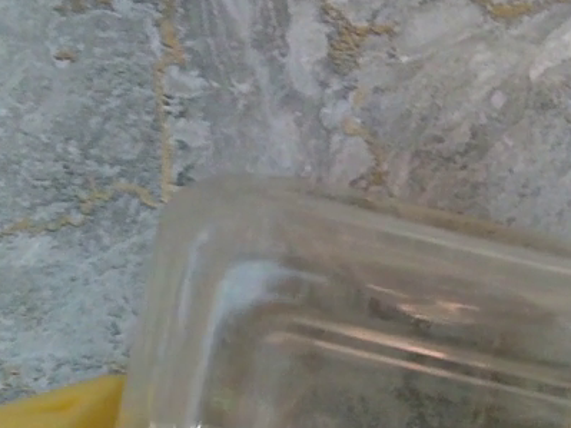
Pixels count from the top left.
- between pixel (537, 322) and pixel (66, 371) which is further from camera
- Pixel (66, 371), it's more distant.
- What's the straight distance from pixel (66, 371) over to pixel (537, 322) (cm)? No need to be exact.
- ~9 centimetres
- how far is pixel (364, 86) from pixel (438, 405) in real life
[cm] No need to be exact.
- Looks like 6 centimetres.
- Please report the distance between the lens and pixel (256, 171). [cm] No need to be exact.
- Close to 10 centimetres.
